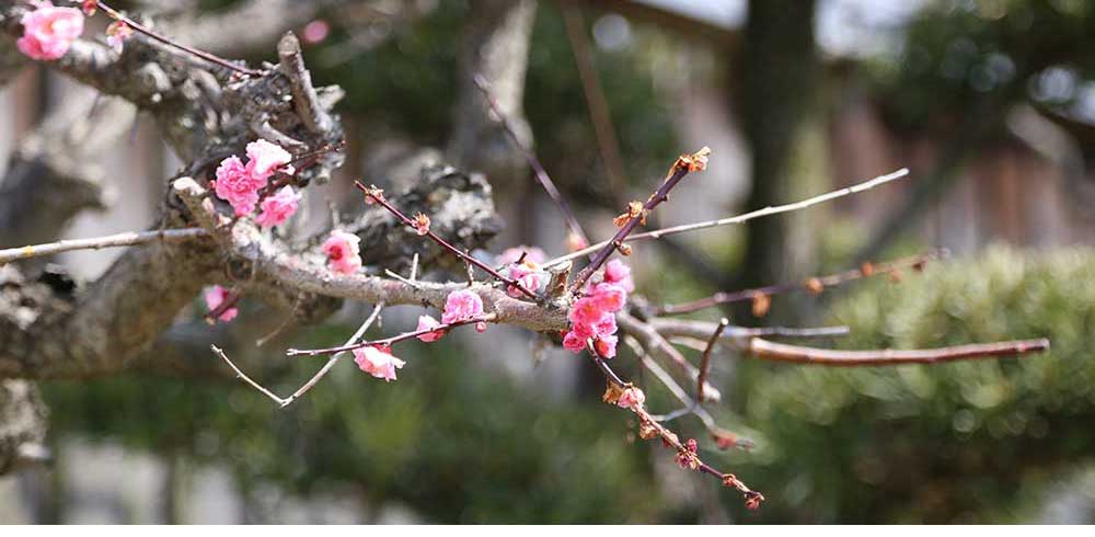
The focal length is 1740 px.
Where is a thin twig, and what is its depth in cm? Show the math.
Location: (739, 217)
Edge pixels: (545, 263), (907, 174)
Size in the image = √((907 - 545)² + (263 - 174)²) = 373 px
True size ≈ 22.5 cm
Depth = focal length · true size / size in the image = 1740 · 22.5 / 373 = 105.0 cm
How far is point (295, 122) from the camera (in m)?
1.095
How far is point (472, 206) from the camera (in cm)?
121.3
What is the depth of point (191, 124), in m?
1.228
